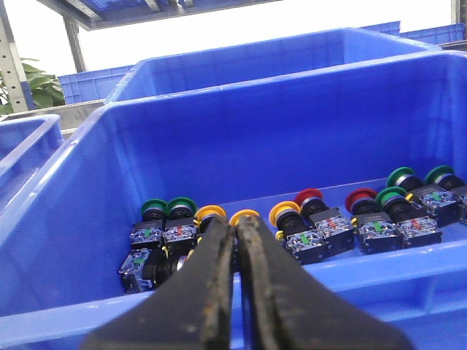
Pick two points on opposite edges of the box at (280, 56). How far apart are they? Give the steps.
Actual span ≈ 42.3 cm
Endpoints: (120, 82), (400, 38)
Span in pixels = √((400 − 120)² + (82 − 38)²) = 283 px
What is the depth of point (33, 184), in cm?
25.0
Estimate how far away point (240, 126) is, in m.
0.431
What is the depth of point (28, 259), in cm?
21.4
